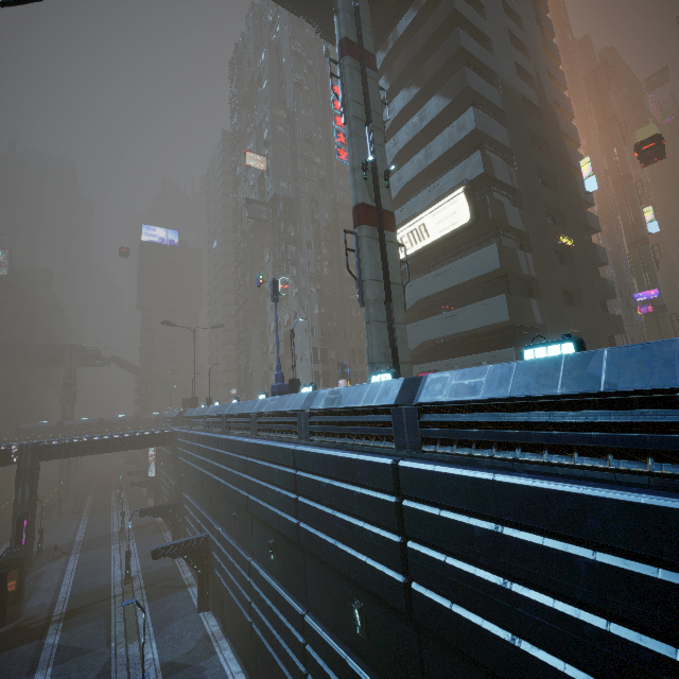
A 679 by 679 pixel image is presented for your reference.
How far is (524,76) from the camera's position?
27547 millimetres

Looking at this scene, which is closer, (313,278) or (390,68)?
(390,68)

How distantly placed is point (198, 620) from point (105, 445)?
854 inches

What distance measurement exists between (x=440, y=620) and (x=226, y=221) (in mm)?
85103

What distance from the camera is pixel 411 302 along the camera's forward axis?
24562 millimetres

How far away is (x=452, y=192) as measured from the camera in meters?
21.3

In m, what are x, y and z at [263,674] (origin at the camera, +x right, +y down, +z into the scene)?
(-3.57, 15.76, 15.98)

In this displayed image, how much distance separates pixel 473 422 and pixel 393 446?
266 cm

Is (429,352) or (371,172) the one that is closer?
(371,172)

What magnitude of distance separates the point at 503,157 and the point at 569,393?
22334 mm

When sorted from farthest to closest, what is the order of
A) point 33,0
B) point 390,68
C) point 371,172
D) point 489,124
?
1. point 390,68
2. point 489,124
3. point 371,172
4. point 33,0

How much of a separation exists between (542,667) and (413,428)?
15.6ft

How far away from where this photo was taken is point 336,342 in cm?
4703

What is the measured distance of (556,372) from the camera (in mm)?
6418

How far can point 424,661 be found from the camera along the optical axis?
8039 millimetres

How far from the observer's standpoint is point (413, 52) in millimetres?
25234

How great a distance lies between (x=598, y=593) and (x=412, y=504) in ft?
12.7

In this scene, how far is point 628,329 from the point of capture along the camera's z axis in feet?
125

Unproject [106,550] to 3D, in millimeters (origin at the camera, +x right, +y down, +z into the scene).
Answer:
(-24908, 22525, 36312)

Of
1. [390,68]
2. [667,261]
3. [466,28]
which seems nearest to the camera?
[466,28]

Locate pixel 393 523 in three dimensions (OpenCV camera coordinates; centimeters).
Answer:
(139, 476, 878)

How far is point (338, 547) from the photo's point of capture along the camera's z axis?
10.8 meters

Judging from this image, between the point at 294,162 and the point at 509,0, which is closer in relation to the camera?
the point at 509,0
